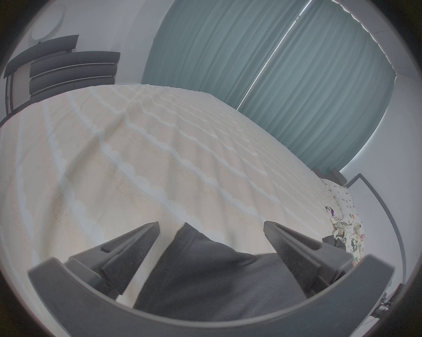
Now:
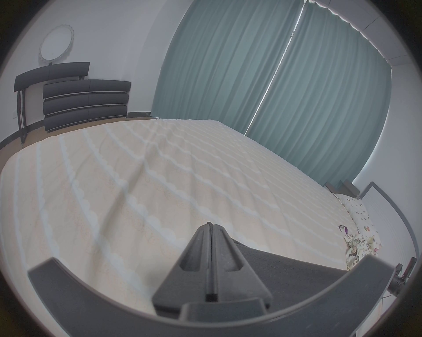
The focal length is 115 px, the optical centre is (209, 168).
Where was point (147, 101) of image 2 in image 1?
[137, 72]
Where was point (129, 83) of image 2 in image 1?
[118, 54]
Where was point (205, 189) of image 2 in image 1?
[189, 144]
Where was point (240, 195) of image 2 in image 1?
[227, 156]
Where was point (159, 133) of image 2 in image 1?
[145, 95]
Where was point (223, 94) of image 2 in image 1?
[217, 67]
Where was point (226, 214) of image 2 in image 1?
[211, 169]
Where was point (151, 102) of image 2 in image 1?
[142, 73]
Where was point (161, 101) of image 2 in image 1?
[151, 73]
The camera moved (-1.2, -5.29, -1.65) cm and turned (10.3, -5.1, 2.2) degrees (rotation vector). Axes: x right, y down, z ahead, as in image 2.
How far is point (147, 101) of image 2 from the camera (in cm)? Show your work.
Match in image 1: (137, 72)
Lens distortion: too large to triangulate
Estimated depth ≈ 154.0 cm
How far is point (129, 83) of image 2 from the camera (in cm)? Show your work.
Match in image 1: (118, 54)
Lens distortion: too large to triangulate
Estimated depth ≈ 110.7 cm
